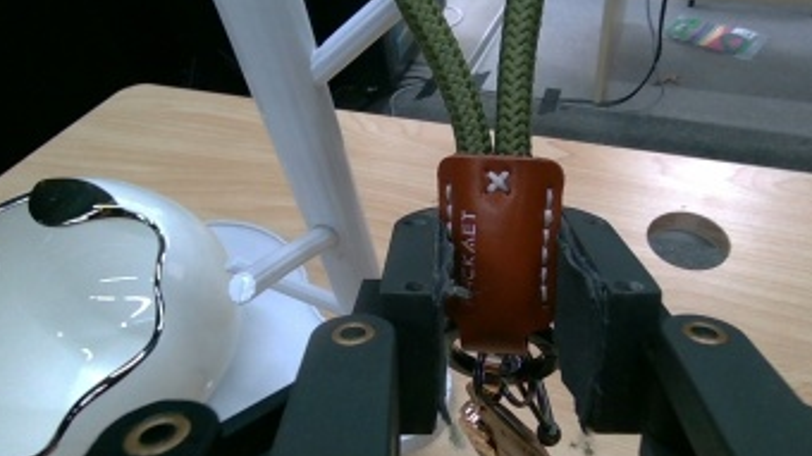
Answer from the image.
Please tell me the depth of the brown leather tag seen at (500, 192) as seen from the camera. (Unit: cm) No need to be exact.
It's 8cm away.
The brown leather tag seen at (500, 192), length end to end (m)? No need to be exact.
Maybe 0.03m.
